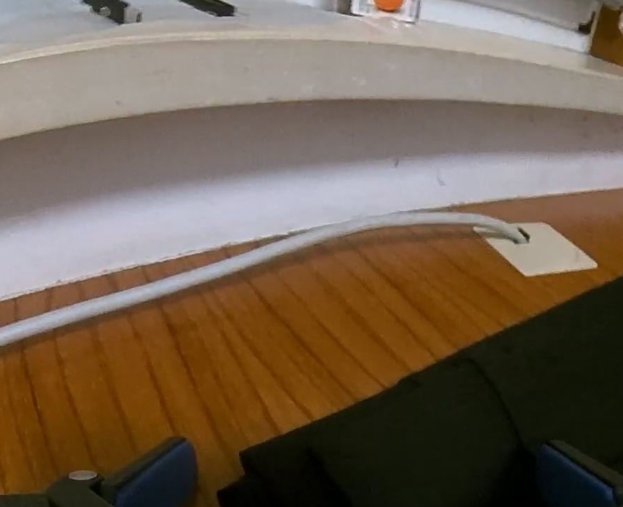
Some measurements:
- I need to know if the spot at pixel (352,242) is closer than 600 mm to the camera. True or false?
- true
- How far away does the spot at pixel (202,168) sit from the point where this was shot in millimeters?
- approximately 241 mm
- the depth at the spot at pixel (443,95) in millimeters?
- approximately 234 mm
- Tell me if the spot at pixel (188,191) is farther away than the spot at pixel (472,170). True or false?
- false
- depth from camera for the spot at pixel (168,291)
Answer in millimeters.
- approximately 219 mm
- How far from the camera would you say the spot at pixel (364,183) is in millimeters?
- approximately 293 mm
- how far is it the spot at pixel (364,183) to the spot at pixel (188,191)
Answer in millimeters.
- approximately 101 mm
